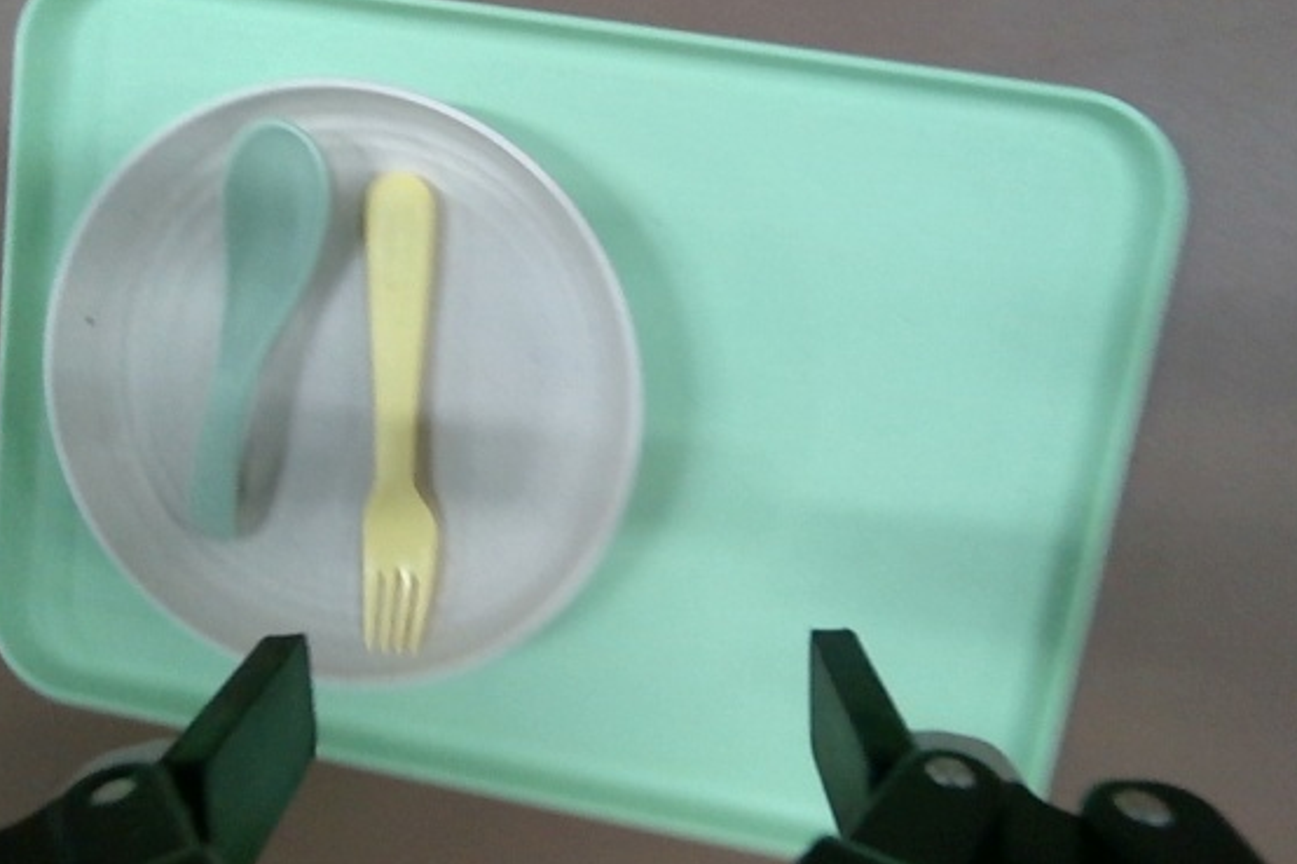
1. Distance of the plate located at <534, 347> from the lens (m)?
0.302
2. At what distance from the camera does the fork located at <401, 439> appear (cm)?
30.5
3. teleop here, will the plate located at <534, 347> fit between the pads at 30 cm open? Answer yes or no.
Yes
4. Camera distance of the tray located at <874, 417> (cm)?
29.6
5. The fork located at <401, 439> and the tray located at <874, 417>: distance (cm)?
15.7
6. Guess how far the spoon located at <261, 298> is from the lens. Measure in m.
0.297
